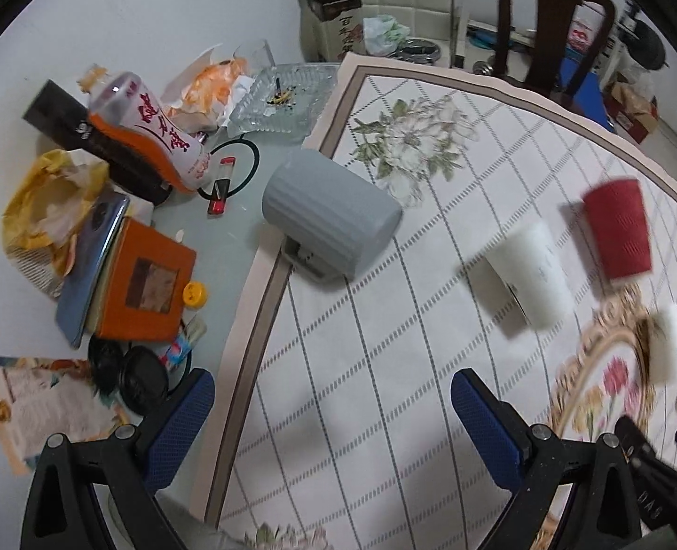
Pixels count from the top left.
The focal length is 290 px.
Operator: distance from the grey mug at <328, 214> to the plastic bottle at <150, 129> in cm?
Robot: around 21.8cm
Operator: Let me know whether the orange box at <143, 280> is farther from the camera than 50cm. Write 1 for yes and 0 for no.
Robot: 0
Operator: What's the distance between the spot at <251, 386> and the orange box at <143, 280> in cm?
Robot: around 15.7cm
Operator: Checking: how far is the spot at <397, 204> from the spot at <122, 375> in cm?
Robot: around 39.4cm
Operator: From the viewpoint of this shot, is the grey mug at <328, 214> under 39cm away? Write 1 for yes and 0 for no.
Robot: 1
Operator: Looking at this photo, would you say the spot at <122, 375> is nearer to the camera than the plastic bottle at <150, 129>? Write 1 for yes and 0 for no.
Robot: 0
